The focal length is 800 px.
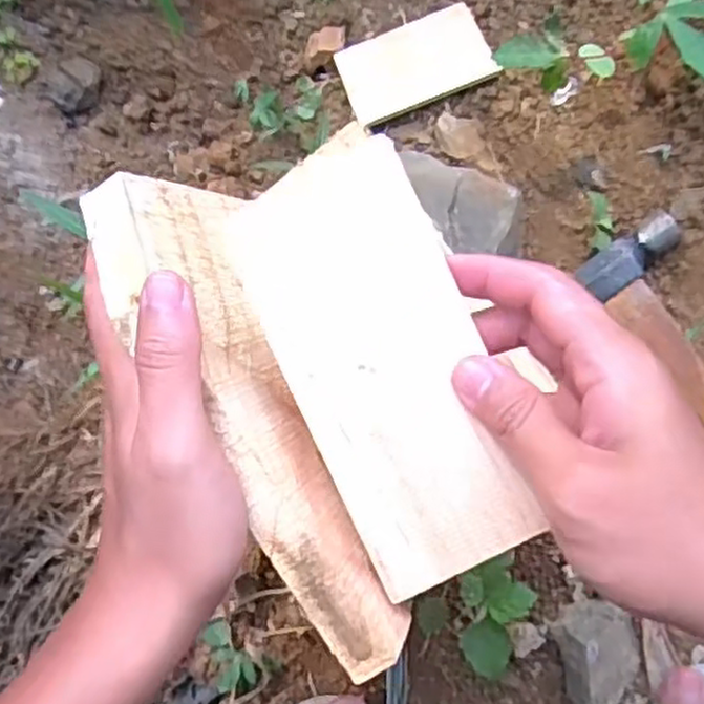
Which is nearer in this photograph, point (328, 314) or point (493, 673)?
point (328, 314)

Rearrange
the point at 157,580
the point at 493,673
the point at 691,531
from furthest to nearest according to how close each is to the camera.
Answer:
1. the point at 493,673
2. the point at 157,580
3. the point at 691,531

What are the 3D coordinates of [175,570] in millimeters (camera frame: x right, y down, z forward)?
(-59, 74, 268)

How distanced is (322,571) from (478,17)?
1.487 feet

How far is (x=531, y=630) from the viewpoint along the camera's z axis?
1.609 feet

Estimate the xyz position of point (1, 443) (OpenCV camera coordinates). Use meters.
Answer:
(-0.226, 0.059, 0.520)

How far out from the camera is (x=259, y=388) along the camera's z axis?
1.030ft

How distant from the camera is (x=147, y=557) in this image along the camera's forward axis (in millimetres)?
268

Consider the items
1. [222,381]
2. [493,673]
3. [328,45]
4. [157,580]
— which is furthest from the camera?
[328,45]

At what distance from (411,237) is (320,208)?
35mm

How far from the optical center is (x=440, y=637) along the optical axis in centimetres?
50.6

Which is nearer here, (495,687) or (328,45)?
(495,687)

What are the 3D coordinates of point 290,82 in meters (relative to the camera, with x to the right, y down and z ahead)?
(-0.045, -0.199, 0.600)

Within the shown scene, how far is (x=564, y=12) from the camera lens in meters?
0.559

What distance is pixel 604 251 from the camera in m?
0.494

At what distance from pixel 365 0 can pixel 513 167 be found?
18.0 centimetres

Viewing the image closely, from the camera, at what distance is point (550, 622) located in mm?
489

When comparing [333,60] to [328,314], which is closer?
[328,314]

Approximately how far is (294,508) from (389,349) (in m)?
0.067

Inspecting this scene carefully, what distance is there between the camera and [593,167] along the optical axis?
1.694 ft

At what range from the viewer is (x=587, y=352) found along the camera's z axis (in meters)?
0.259

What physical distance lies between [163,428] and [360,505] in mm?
82

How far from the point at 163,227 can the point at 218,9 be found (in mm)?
373
